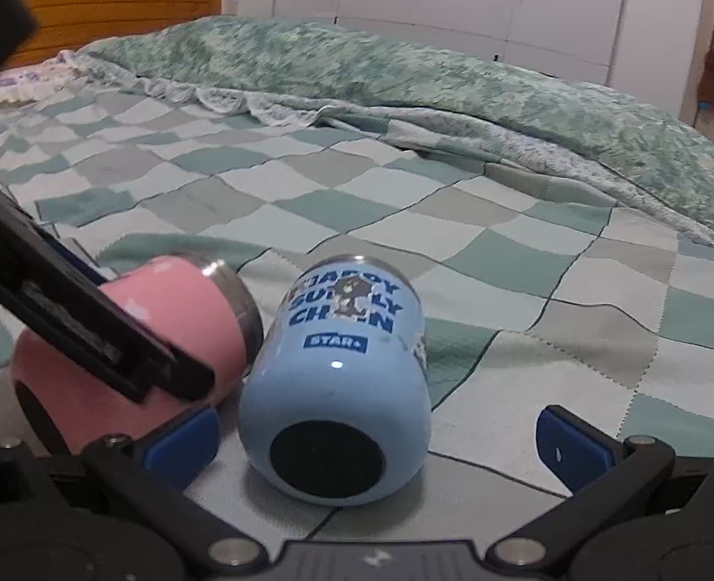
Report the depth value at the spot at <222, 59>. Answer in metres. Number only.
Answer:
1.071
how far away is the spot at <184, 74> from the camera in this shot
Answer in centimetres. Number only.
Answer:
107.3
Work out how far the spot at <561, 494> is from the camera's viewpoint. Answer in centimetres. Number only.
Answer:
19.5
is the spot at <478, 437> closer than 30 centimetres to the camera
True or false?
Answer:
true
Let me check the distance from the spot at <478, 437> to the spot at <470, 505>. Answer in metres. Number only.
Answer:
0.043
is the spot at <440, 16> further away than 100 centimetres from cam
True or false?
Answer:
true
